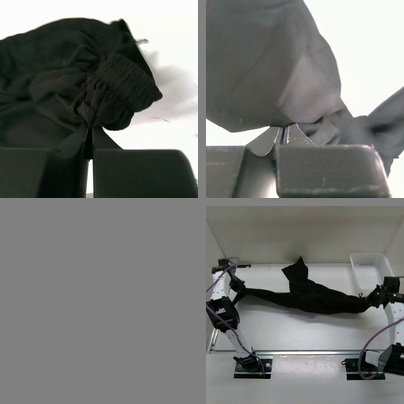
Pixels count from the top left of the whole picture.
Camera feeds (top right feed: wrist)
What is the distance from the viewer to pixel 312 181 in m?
0.030

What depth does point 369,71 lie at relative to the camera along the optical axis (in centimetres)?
32.7

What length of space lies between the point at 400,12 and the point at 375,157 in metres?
0.313

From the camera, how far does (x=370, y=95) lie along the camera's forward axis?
36.8 cm

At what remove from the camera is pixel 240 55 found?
155 millimetres

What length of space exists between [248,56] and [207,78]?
47 millimetres

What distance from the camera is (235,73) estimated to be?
154 mm

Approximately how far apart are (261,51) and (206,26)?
0.065 metres

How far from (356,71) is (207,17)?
0.255 m

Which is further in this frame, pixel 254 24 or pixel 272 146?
pixel 254 24

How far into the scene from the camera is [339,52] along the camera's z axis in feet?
0.912

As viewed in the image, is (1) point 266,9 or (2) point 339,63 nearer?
(1) point 266,9

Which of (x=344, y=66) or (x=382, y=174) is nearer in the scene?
(x=382, y=174)

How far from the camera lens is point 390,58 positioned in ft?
1.063

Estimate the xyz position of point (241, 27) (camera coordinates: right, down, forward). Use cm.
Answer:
(-6.4, -7.1, 15.7)

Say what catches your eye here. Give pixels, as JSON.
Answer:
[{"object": "cloth", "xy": [266, 74]}]

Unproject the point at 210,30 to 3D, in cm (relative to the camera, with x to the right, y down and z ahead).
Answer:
(-9.6, -7.0, 15.7)

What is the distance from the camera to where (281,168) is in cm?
3.1
